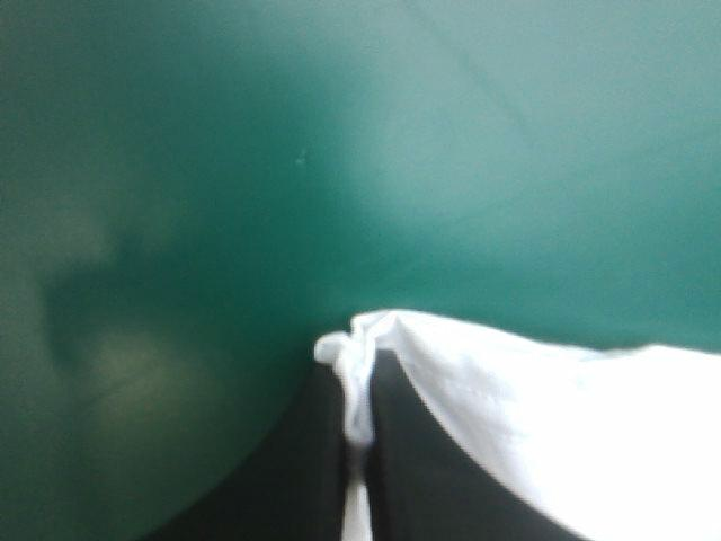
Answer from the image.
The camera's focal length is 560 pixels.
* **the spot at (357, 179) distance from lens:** 9.8 cm
